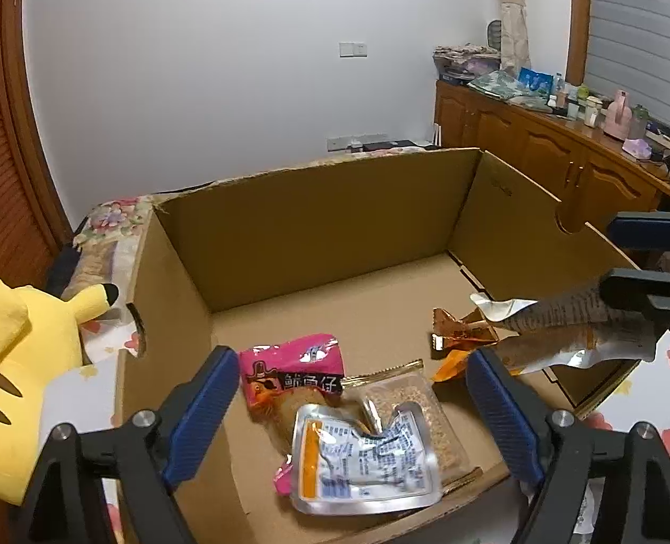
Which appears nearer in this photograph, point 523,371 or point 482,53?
point 523,371

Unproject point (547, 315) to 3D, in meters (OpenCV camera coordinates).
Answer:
(0.130, 0.028, 0.170)

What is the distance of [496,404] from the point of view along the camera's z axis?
8.3 cm

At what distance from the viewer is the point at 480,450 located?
193mm

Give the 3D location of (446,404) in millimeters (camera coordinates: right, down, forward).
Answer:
(84, 102, 225)

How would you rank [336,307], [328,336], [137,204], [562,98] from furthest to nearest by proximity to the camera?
[562,98]
[137,204]
[336,307]
[328,336]

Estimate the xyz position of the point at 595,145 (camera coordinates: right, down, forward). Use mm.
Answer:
(1047, -508, 936)

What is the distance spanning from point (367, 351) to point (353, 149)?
6.395 feet

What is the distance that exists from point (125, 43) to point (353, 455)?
1.990 m

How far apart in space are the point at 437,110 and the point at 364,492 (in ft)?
7.436

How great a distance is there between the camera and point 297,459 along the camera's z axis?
0.160 metres

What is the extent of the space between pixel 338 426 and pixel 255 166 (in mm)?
1936

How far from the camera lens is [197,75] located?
1424 mm

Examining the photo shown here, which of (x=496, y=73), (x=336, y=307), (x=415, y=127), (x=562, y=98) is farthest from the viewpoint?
(x=415, y=127)

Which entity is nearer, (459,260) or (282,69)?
(459,260)

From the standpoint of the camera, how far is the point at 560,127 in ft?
3.545

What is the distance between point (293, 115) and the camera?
1766 mm

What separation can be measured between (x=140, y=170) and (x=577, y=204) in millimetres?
2316

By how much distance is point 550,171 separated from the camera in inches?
48.22

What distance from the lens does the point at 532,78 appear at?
1.372 metres

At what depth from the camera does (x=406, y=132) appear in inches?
80.77

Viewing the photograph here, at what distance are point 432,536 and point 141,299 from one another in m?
0.230

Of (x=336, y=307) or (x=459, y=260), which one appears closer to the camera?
(x=336, y=307)
